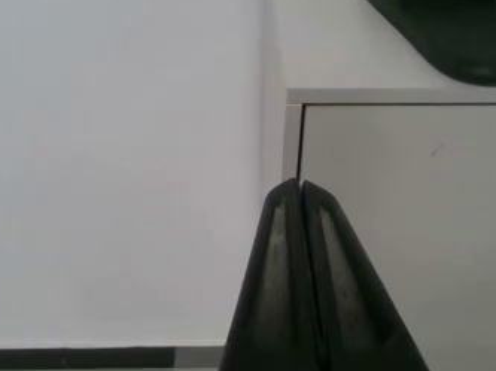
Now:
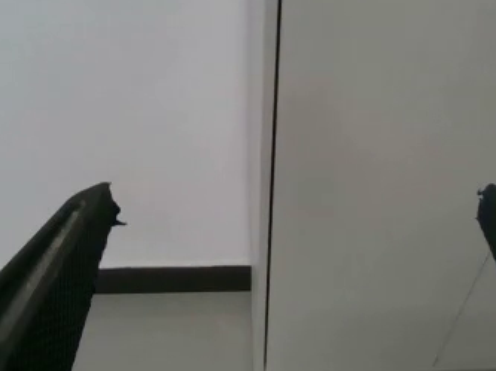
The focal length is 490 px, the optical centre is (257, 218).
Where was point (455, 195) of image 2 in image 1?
[466, 356]
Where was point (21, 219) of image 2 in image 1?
[34, 306]
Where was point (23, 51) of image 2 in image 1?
[36, 167]
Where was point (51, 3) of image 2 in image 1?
[65, 126]
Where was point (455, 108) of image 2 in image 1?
[470, 297]
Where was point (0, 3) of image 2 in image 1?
[15, 127]
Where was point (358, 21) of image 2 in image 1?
[376, 241]
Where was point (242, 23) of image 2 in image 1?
[255, 144]
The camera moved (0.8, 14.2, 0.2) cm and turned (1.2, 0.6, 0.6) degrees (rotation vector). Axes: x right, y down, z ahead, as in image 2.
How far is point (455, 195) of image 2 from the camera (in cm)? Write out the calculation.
In image 1: (466, 356)
Lens distortion: small
With the camera's turn undone = (466, 356) rotated by (-1.2, -0.6, -0.6) degrees = (463, 364)
Disparity in y = 364 - 195 = 169 px
Pixels from centre = 364 - 218 = 146 px
Depth = (focal length × move down - pixels from centre × move ahead) / disparity = (490 × 14.2 - 146 × 0.2) / 169 = (6958 - 29.2) / 169 = 6928.8 / 169 = 41.0 cm
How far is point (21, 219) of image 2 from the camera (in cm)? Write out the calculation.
In image 1: (34, 306)
Lens distortion: small
With the camera's turn undone = (34, 306) rotated by (-1.2, -0.6, -0.6) degrees = (28, 319)
Disparity in y = 319 - 219 = 100 px
Pixels from centre = 319 - 218 = 101 px
Depth = (focal length × move down - pixels from centre × move ahead) / disparity = (490 × 14.2 - 101 × 0.2) / 100 = (6958 - 20.2) / 100 = 6937.8 / 100 = 69.4 cm
